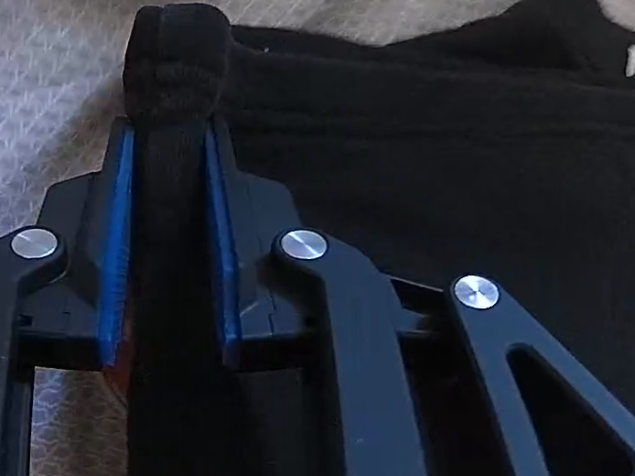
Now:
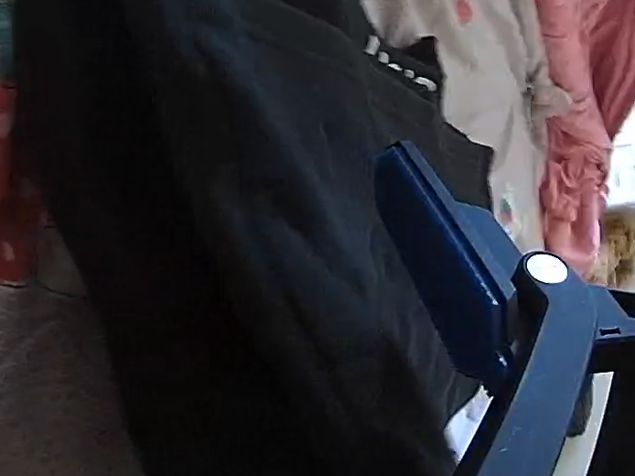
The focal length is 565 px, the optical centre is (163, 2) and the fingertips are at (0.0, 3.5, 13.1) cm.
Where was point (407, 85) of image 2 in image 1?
out of view
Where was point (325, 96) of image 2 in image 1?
[532, 179]
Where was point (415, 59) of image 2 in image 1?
out of view
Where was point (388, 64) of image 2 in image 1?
out of view
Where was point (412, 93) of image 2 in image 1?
out of view
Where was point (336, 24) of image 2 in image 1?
[572, 64]
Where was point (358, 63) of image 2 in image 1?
[594, 105]
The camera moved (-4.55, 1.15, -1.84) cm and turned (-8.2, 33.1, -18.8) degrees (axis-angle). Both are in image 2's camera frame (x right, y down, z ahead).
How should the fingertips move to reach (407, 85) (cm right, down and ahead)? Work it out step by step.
Match in image 1: out of view, so can't triangulate
Depth ≈ 26.4 cm
Right of the camera ≈ 12.3 cm
Down from the camera ≈ 4.2 cm
From the fingertips = (right, down, depth) − fingertips = (12.3, 4.2, 26.4) − (0.0, 3.5, 13.1) = (12.3, 0.7, 13.3) cm
Would the fingertips close on that exact spot? no
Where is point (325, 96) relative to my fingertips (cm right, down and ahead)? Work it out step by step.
Match in image 1: (532, 179)
Lens distortion: too large to triangulate
Depth ≈ 18.0 cm
Right of the camera ≈ 5.4 cm
Down from the camera ≈ 3.1 cm
From the fingertips = (right, down, depth) − fingertips = (5.4, 3.1, 18.0) − (0.0, 3.5, 13.1) = (5.4, -0.4, 4.9) cm
Would the fingertips close on that exact spot? no
